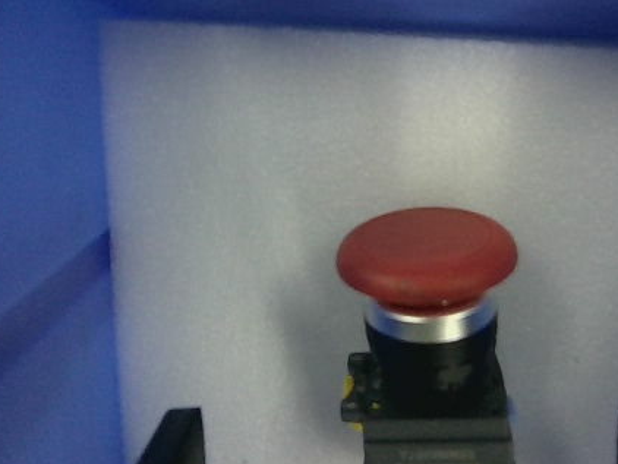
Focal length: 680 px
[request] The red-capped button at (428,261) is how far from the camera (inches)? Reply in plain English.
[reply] In camera coordinates, the red-capped button at (428,261) has a depth of 5.6 in.
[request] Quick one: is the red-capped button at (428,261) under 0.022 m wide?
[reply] No.
